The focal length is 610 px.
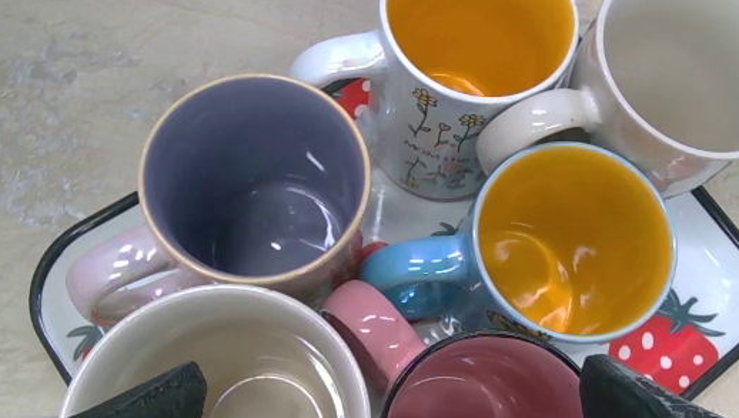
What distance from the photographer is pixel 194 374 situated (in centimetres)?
14.4

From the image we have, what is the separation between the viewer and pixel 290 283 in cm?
22.7

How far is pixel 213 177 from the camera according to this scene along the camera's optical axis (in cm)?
29.5

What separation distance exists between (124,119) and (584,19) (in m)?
0.301

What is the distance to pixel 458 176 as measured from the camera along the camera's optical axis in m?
0.323

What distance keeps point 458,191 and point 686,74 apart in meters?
0.130

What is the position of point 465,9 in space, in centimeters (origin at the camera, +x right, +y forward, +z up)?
(4.8, 30.5, 9.7)

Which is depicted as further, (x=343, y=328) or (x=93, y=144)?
(x=93, y=144)

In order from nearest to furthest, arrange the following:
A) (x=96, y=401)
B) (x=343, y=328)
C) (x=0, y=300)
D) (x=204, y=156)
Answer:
1. (x=96, y=401)
2. (x=343, y=328)
3. (x=204, y=156)
4. (x=0, y=300)

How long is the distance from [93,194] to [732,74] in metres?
0.335

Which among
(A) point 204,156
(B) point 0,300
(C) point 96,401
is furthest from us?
(B) point 0,300

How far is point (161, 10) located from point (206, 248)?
17.3 centimetres

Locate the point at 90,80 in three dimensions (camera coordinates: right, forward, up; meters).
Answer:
(-0.162, 0.383, 0.074)

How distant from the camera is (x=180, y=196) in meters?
0.270

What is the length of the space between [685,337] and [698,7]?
0.184m

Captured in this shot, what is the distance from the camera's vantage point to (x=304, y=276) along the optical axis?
22.8cm

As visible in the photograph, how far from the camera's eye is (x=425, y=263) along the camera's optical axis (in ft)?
0.814

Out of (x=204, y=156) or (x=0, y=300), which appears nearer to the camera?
(x=204, y=156)

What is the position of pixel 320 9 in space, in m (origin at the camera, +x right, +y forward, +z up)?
(-0.030, 0.409, 0.126)

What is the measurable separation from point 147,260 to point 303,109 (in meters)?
0.087

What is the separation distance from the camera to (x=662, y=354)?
0.336 m

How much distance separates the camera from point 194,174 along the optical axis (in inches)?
10.98

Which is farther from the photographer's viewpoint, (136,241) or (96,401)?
(136,241)
